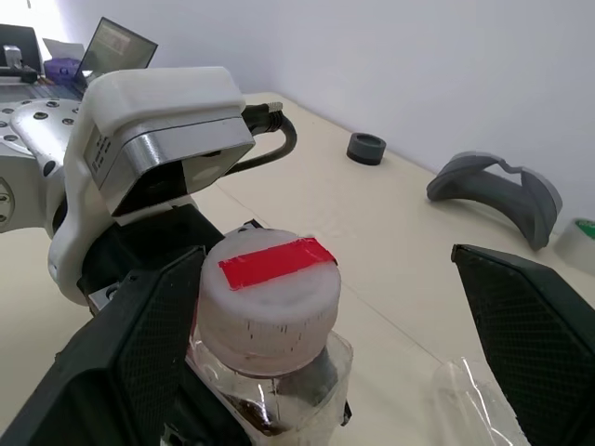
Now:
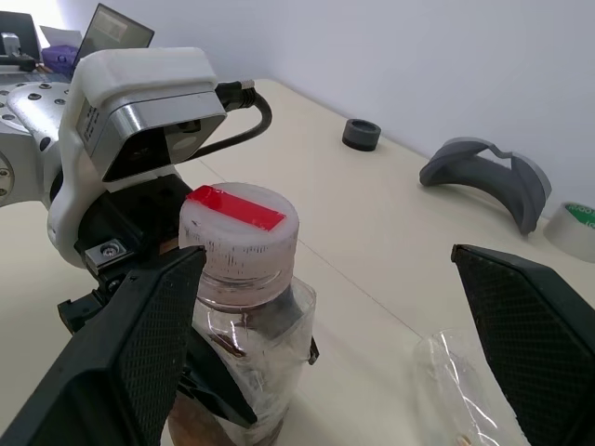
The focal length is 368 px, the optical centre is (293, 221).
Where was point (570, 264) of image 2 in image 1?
[583, 281]
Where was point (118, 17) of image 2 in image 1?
[121, 30]
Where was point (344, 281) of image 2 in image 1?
[357, 301]
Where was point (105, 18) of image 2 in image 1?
[108, 31]
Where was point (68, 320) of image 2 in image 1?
hidden
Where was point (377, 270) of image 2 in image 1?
[390, 290]
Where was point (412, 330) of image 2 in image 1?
[429, 354]
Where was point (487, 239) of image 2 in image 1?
hidden
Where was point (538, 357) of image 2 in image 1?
on the gripper
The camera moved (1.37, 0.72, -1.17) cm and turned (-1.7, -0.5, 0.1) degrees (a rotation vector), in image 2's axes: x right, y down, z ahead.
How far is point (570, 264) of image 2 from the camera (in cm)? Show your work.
In image 1: (583, 281)
Lens distortion: small
Corrected for the turn = (583, 281) rotated by (1.7, 0.5, -0.1) degrees = (587, 270)
Parallax in x = 587 − 570 = 17 px
Pixels from centre = 587 − 293 = 294 px
Depth = (focal length × move right − pixels from centre × move ahead) ÷ parallax = (368 × 1.37 − 294 × (-1.17)) ÷ 17 = (504.16 − (-343.98)) ÷ 17 = 848.14 ÷ 17 = 49.9 cm
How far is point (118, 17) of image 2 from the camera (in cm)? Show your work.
In image 1: (121, 30)
Lens distortion: small
Corrected for the turn = (121, 30) rotated by (1.7, 0.5, -0.1) degrees = (122, 17)
Parallax in x = 122 − 118 = 4 px, too small to triangulate
Depth ≈ 101.6 cm
